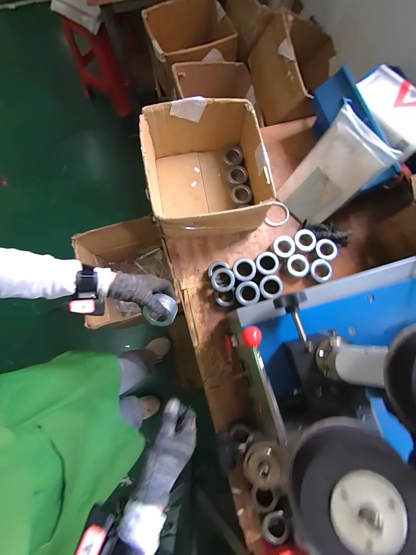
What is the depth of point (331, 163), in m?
0.654
